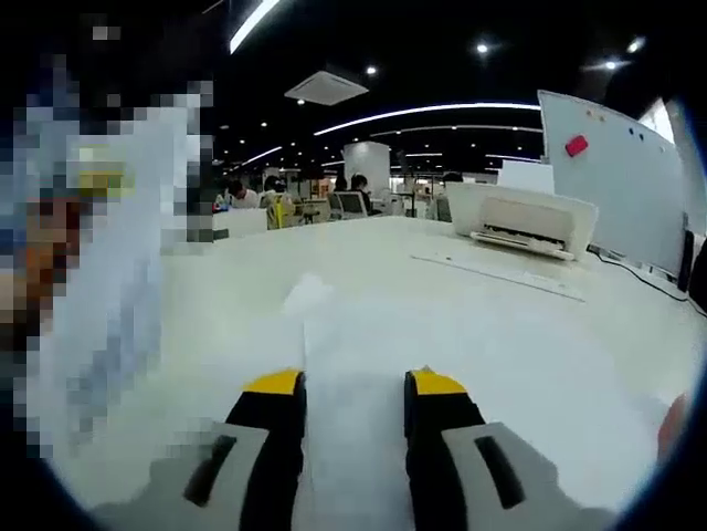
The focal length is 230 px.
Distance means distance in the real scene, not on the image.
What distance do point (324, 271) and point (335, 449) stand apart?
24.7 cm

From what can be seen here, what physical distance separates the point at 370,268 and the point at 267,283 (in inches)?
5.50

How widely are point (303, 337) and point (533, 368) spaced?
0.169m

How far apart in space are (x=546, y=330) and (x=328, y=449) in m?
0.199

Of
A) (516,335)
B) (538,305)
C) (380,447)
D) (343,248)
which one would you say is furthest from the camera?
(343,248)

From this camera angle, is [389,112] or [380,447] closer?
[380,447]

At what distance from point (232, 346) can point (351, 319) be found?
3.91 inches

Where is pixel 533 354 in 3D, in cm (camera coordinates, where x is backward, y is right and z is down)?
(-12.5, 13.3, 6.3)

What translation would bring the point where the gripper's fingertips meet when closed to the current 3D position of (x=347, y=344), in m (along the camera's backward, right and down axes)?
(-0.030, -0.016, -0.002)

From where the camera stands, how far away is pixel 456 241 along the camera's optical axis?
0.512 meters

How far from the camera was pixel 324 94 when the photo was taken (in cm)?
277.0

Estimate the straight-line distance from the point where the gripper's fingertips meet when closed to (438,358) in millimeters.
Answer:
46

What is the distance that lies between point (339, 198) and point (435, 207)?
4.863 feet

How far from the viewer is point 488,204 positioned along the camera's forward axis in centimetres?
51.0

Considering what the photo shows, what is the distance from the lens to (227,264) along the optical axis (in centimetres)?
34.5

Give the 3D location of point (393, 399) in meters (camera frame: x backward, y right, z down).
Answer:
(-0.108, 0.021, 0.069)

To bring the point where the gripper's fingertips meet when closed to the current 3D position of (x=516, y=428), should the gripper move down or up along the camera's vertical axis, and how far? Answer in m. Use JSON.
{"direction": "down", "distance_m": 0.025}

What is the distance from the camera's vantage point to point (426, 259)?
36.4 centimetres

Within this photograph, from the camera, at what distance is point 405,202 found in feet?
12.147

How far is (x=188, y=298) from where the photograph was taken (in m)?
0.220

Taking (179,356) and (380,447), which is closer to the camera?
(380,447)

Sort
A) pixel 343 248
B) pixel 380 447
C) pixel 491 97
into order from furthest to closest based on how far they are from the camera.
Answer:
pixel 491 97, pixel 343 248, pixel 380 447

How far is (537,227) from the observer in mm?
456

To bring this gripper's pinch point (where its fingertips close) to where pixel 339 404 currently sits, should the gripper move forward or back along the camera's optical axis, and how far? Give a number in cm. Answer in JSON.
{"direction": "back", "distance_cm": 2.2}

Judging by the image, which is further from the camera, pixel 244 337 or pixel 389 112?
pixel 389 112

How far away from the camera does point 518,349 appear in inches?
5.32

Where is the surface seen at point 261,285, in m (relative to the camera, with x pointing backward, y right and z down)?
(-0.263, -0.111, 0.020)
